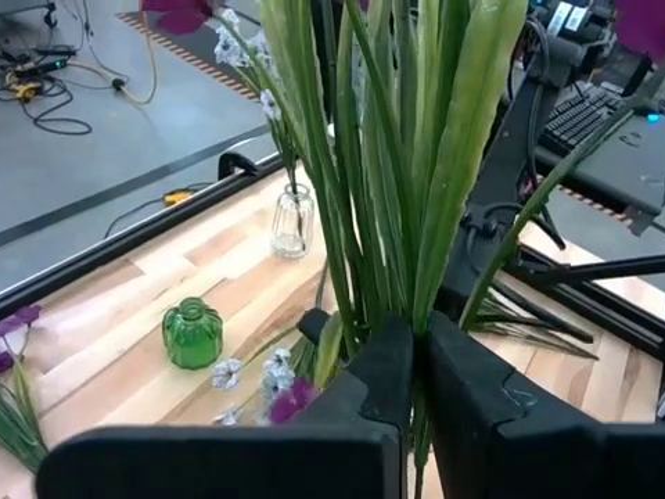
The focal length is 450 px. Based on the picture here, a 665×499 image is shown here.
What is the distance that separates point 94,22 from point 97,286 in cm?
336.0

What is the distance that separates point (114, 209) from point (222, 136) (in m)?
0.763

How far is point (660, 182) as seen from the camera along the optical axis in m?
0.951

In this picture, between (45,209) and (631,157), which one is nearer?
(631,157)

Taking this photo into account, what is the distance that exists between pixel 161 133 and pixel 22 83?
0.802 meters

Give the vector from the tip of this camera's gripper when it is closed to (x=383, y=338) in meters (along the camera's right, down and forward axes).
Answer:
(-0.010, -0.002, -0.020)

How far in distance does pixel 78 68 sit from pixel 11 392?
285.1cm

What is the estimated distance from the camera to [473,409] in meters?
0.063

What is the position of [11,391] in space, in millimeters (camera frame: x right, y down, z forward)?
(-330, 147, 492)

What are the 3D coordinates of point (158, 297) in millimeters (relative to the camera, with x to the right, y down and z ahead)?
(-227, 63, 612)

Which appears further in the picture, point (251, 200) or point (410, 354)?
point (251, 200)

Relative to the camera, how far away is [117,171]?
2.186 metres

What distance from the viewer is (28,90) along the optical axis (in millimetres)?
2501

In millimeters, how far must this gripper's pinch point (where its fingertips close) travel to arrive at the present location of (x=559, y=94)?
407

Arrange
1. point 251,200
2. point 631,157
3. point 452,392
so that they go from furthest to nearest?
point 631,157 > point 251,200 > point 452,392

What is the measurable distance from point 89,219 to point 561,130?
1808 millimetres

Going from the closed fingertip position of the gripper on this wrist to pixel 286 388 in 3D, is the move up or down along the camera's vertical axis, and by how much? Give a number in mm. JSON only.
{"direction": "down", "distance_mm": 131}

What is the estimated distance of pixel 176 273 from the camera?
64.6 centimetres

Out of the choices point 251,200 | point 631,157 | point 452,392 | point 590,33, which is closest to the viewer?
point 452,392

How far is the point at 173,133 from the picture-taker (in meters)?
2.473

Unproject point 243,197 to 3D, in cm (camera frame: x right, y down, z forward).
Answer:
(-15.0, -8.8, 78.5)

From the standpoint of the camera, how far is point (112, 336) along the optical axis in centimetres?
56.2

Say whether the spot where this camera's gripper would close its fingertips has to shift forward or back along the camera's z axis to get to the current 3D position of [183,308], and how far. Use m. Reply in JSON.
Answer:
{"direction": "forward", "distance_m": 0.407}

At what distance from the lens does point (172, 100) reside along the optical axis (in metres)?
2.711

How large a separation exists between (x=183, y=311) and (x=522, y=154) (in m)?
0.396

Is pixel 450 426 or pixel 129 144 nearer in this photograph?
pixel 450 426

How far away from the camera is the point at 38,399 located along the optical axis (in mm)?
497
